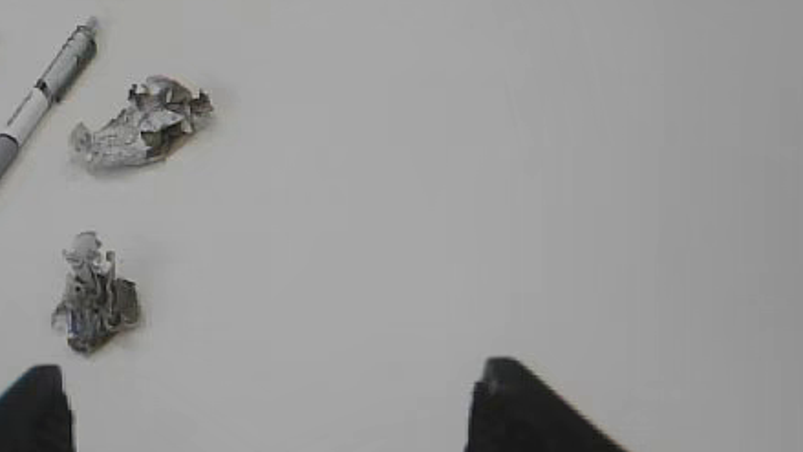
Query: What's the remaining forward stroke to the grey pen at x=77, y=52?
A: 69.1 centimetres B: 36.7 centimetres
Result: B
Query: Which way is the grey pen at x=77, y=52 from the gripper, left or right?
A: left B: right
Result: A
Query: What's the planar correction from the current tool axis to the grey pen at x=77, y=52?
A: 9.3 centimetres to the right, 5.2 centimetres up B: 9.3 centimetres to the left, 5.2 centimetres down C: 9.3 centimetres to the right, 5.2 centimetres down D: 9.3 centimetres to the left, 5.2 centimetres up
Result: B
